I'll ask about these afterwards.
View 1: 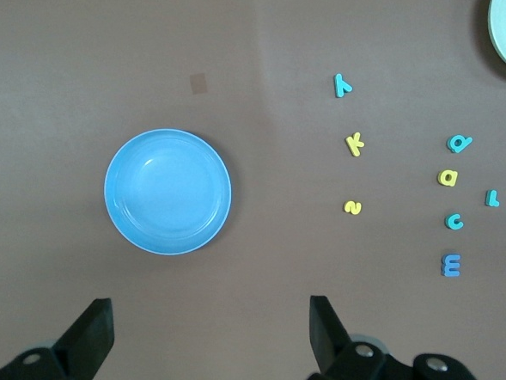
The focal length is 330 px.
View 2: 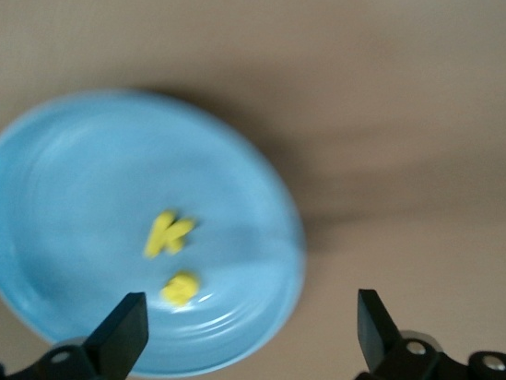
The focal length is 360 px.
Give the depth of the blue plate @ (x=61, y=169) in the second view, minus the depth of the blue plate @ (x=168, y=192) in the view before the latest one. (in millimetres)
-319 millimeters.

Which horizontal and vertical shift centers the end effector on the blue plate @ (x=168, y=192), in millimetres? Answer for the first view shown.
94 millimeters left and 6 millimeters up.

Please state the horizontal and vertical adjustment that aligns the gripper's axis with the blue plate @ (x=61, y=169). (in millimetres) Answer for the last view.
119 millimeters left and 54 millimeters up.

